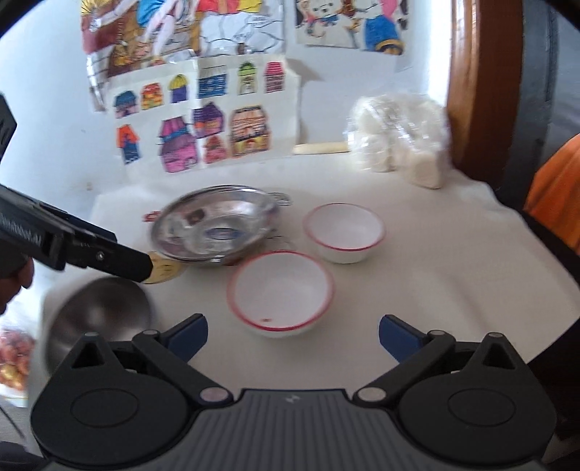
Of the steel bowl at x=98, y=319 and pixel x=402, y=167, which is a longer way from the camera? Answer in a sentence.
When the steel bowl at x=98, y=319 and pixel x=402, y=167 are compared by camera distance, the farther is pixel x=402, y=167.
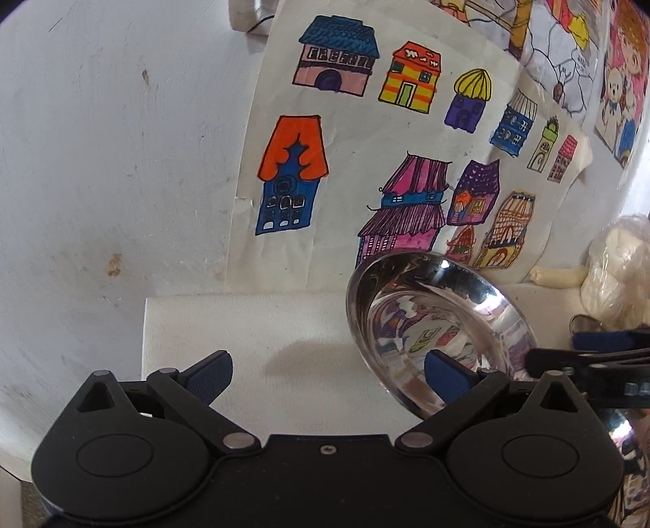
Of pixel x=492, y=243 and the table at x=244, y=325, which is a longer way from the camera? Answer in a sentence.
When pixel x=492, y=243 and the table at x=244, y=325 are compared by camera distance, the farther is pixel x=492, y=243.
